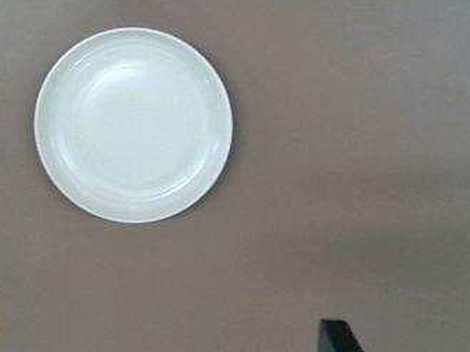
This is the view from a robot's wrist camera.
[request] camera to the plate near <132, 115> distance pls
[reply] 0.574 m
[request] Width of the plate near <132, 115> greater than 0.09 m?
[reply] yes
